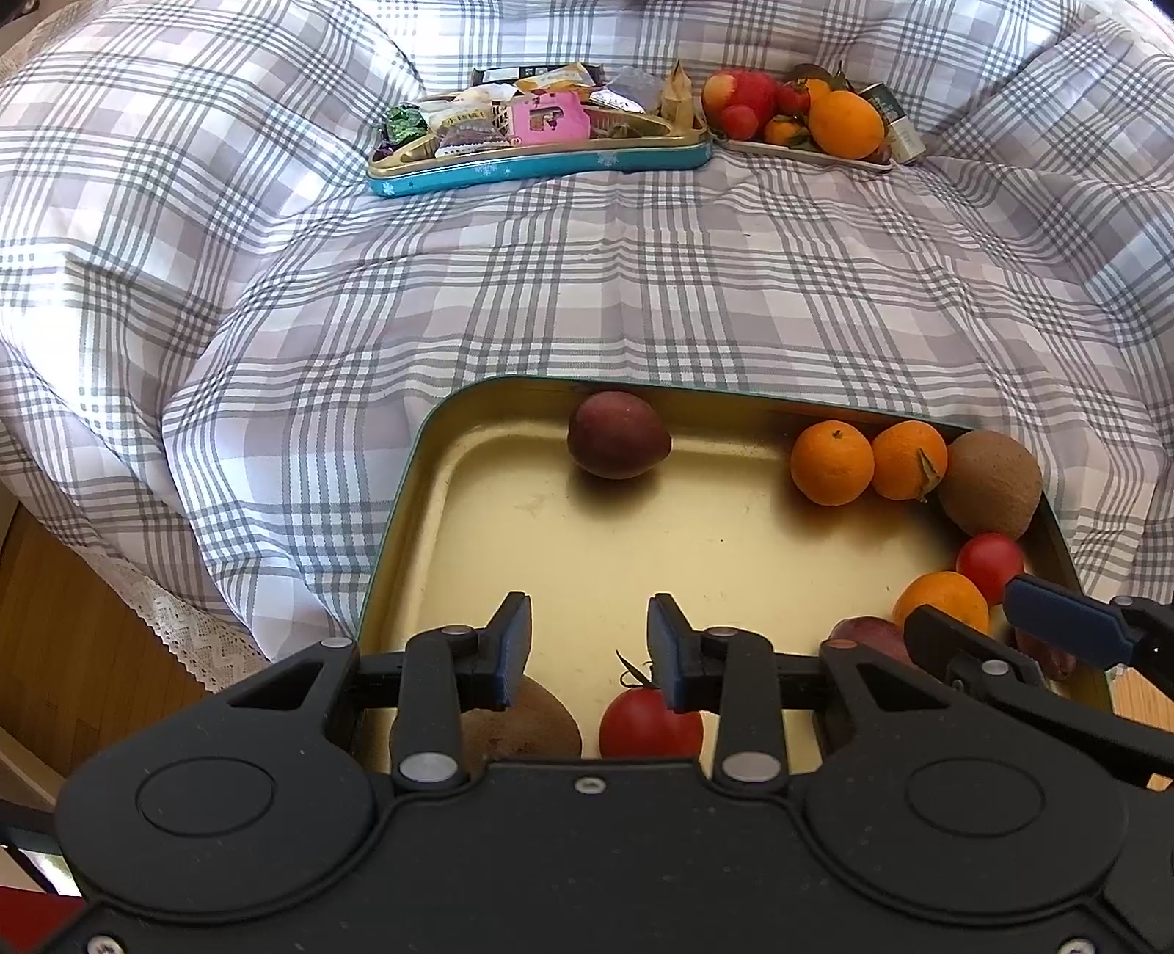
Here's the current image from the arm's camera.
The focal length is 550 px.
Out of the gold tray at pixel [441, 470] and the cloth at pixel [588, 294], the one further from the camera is the cloth.
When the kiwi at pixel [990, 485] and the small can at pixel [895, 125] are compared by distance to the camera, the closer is the kiwi.
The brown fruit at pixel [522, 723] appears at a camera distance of 0.150 meters.
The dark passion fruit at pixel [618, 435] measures 0.039 meters across.
